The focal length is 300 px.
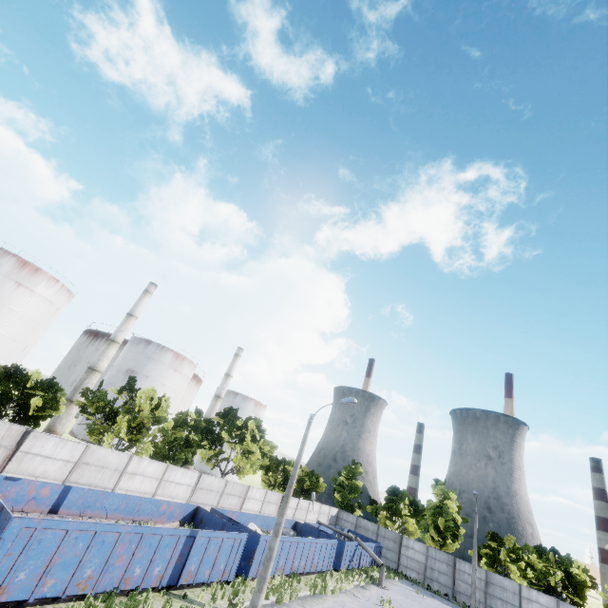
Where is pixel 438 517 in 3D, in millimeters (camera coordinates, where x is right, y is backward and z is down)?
(16112, -36438, 25563)

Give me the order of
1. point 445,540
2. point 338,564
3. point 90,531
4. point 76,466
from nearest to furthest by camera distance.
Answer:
point 90,531
point 76,466
point 338,564
point 445,540

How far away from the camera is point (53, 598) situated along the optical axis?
980 cm

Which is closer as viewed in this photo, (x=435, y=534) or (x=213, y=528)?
(x=213, y=528)

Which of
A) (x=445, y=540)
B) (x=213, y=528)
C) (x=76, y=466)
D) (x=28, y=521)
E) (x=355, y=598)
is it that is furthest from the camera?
(x=445, y=540)

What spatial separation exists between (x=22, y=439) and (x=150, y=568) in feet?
28.0

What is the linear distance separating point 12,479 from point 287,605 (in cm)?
1450

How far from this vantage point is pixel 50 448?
15.1 meters

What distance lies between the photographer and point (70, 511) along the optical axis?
1363 centimetres

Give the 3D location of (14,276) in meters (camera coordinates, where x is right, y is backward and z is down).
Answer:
(-34.43, -36.19, -3.22)

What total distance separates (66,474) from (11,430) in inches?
140

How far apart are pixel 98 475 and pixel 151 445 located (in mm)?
6097

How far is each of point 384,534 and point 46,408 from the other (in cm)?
3888

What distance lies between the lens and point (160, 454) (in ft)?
83.8

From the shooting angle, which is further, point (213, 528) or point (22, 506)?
point (213, 528)

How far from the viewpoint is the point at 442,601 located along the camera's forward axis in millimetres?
29578

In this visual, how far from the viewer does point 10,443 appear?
1402 cm

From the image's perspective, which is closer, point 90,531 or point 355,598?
point 90,531

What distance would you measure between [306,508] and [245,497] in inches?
467

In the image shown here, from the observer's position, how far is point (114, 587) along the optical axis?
1098cm

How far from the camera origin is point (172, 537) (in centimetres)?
1312

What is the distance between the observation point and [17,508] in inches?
479

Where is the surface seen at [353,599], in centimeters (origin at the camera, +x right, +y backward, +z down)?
(340, -2075, 2020)
